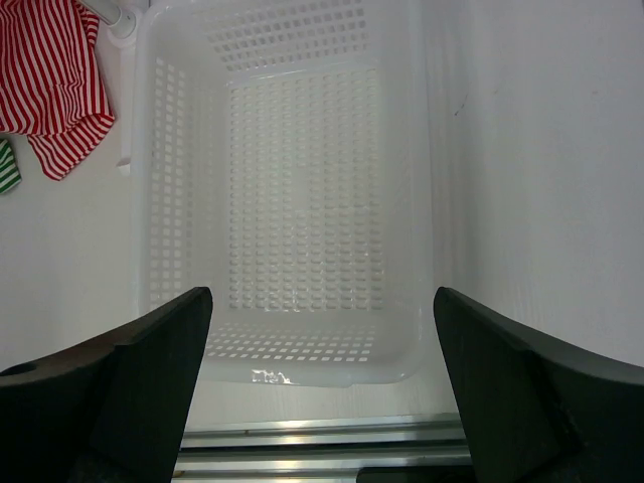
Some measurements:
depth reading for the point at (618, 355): 34.7 cm
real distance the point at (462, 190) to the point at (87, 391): 37.2 cm
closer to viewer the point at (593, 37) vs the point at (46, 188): the point at (593, 37)
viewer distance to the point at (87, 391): 7.3 cm
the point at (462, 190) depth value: 38.8 cm
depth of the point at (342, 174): 41.4 cm
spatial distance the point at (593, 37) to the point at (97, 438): 47.8 cm
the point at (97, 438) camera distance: 7.7 cm
